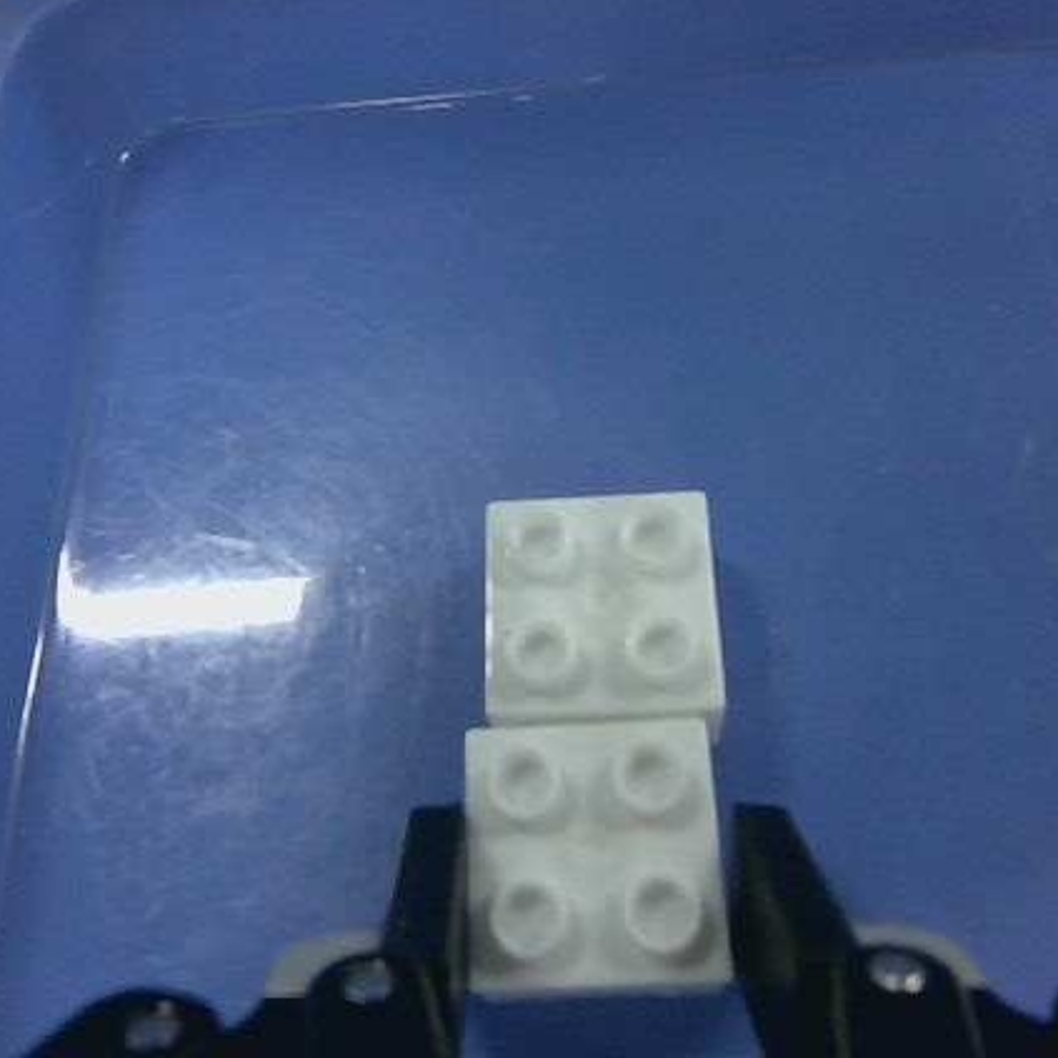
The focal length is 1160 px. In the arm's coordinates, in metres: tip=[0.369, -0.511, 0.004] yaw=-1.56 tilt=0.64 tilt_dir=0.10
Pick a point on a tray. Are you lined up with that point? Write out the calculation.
Tray: pixel (846, 196)
Spot straight below the gripper: (595, 876)
Error right in the image ≈ 0.052 m
Error up in the image ≈ 0.117 m
Image right, in the arm's axes = (cos(yaw), sin(yaw)) = (cos(-1.56), sin(-1.56)) = (0.011, -1.000)
Image up, in the arm's axes = (-sin(yaw), cos(yaw)) = (1.000, 0.011)
Move = error right × image right + error up × image up = 0.052 × (0.011, -1.000) + 0.117 × (1.000, 0.011) = (0.118, -0.051) m
Goal = tip + move = (0.369, -0.511) + (0.118, -0.051) = (0.487, -0.562) m
Distance to move = √(0.118² + (-0.051)²) = 0.129 m
Lined up (within 0.02 m)? 0.129 ≥ 0.02, so no
